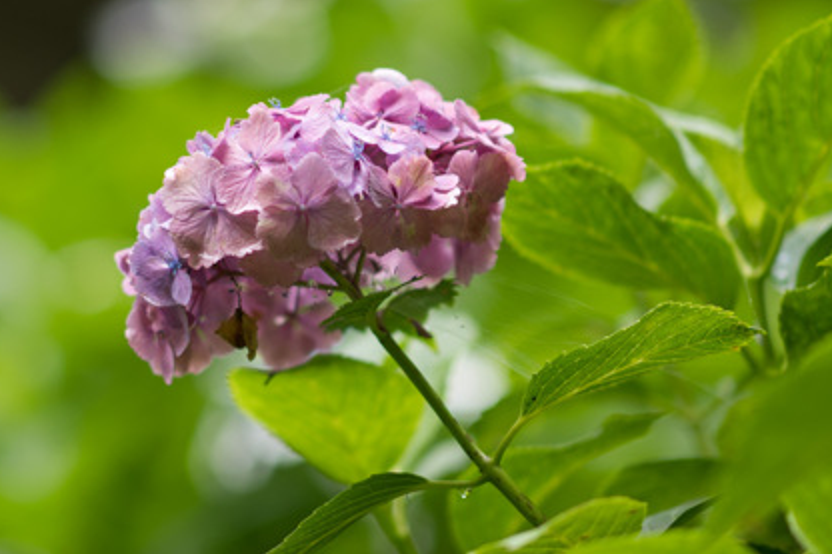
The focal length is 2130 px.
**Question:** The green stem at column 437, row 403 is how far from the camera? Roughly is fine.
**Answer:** 62 cm

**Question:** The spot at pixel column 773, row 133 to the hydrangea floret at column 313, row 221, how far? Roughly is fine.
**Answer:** 16 cm

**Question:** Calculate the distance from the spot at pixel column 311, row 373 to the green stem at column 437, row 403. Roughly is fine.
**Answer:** 6 cm

